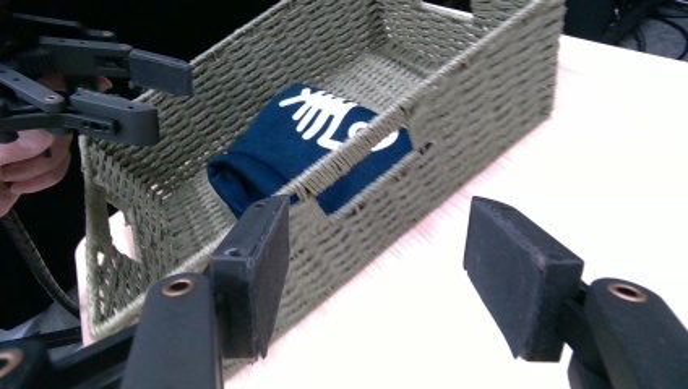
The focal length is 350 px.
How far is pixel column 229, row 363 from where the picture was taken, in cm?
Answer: 27.5 cm
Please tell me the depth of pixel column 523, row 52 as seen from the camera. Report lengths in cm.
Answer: 26.4 cm
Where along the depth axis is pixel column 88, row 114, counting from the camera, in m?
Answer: 0.187 m
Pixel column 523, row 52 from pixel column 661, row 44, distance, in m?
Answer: 1.440 m
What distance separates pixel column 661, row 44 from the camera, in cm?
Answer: 123.2 cm
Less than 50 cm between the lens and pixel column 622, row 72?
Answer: yes
